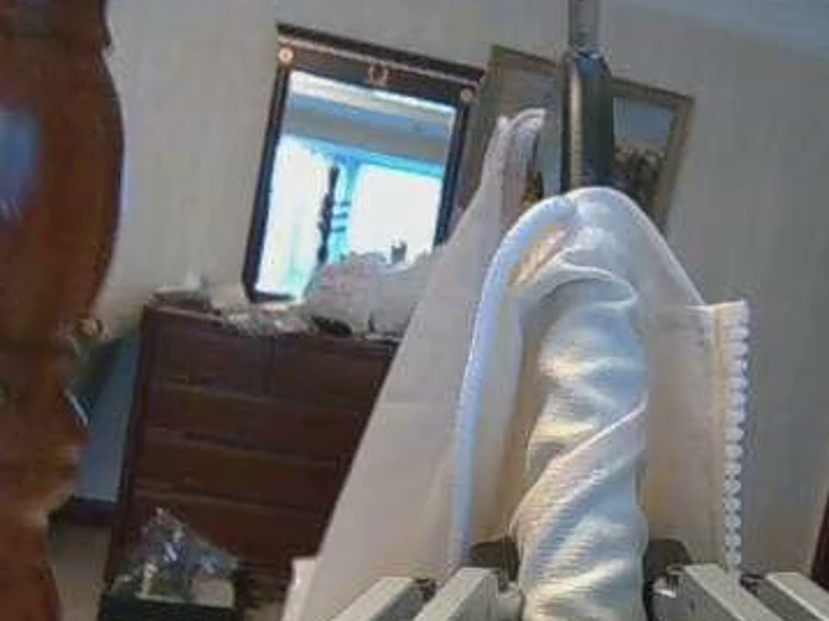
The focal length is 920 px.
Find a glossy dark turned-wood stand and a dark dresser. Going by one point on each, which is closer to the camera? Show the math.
Glossy dark turned-wood stand: at (17, 170), depth ≈ 36.4 cm
Dark dresser: at (248, 420), depth ≈ 292.0 cm
Compare the depths: 36.4 < 292.0
Closer: glossy dark turned-wood stand
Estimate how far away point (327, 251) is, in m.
3.345
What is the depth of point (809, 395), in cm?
385.3
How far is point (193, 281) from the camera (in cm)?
321.8
